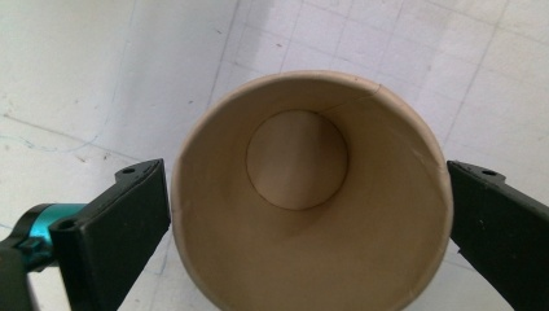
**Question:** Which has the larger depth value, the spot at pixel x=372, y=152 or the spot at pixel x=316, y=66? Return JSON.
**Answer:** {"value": "spot at pixel x=316, y=66"}

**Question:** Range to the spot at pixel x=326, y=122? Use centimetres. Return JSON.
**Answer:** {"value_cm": 14.5}

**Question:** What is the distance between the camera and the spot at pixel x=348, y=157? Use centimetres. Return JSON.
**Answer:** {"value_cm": 14.6}

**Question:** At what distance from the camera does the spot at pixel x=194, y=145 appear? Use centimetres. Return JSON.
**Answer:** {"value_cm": 7.0}

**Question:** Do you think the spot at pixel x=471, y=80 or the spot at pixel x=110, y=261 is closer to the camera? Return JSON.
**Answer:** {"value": "spot at pixel x=110, y=261"}

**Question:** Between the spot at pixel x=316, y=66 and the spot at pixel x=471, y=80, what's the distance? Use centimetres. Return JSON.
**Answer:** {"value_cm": 7.9}

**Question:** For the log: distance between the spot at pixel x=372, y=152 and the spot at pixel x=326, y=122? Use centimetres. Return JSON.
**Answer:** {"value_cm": 3.7}

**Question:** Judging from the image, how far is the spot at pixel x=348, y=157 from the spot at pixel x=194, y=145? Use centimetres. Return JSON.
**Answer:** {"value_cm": 9.6}

